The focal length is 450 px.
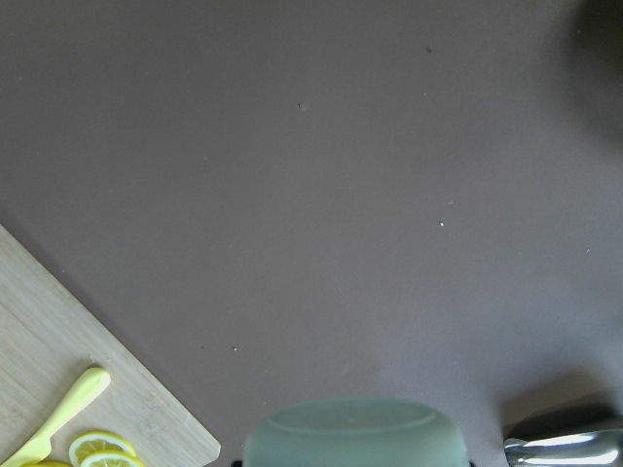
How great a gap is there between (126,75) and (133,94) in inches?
0.52

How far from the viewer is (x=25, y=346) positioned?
36.6 cm

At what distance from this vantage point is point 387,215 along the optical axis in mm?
350

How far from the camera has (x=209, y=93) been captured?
31.1cm

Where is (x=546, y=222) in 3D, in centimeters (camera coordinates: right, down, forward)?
(18.6, -0.8, 35.8)

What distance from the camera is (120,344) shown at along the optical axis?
0.383 m

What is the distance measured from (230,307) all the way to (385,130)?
0.625 feet

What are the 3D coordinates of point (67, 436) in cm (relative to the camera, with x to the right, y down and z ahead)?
(-21.9, 18.3, 40.1)

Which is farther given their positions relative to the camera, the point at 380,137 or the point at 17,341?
the point at 17,341

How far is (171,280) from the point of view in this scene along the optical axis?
14.38 inches

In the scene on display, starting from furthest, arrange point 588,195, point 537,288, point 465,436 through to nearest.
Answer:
point 465,436 > point 537,288 > point 588,195

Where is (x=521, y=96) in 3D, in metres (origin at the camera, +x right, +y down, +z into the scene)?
(0.148, -0.096, 0.319)

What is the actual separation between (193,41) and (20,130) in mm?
139

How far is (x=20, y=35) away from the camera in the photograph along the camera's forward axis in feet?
0.959

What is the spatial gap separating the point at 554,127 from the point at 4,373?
18.82 inches

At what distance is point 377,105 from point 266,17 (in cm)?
9.4

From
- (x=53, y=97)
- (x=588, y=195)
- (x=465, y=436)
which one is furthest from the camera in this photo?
(x=465, y=436)

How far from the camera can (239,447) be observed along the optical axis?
438mm

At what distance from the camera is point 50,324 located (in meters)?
0.359

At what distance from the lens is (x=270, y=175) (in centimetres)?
33.5

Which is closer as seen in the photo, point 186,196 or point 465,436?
point 186,196

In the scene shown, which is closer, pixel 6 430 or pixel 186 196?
pixel 186 196

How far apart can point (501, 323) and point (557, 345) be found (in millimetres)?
61
